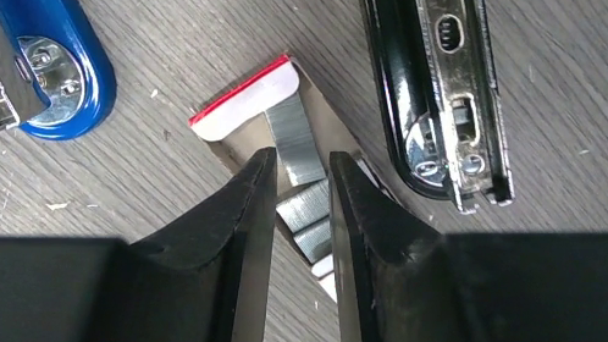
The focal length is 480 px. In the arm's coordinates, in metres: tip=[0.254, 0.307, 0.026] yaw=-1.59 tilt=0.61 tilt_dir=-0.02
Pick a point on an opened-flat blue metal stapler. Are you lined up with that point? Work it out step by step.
Opened-flat blue metal stapler: pixel (28, 66)
Going straight down, the gripper lands at: (301, 149)
Error right in the picture ≈ -0.076 m
Error up in the picture ≈ 0.032 m
Picture right, in the arm's axes = (cos(yaw), sin(yaw)) = (cos(-1.59), sin(-1.59)) = (-0.019, -1.000)
Picture up, in the arm's axes = (-sin(yaw), cos(yaw)) = (1.000, -0.019)
Move = error right × picture right + error up × picture up = -0.076 × (-0.019, -1.000) + 0.032 × (1.000, -0.019) = (0.033, 0.075) m
New position = tip + move = (0.254, 0.307) + (0.033, 0.075) = (0.287, 0.382) m
Distance to move = √(0.033² + 0.075²) = 0.082 m
Lined up (within 0.02 m)? 0.082 ≥ 0.02, so no
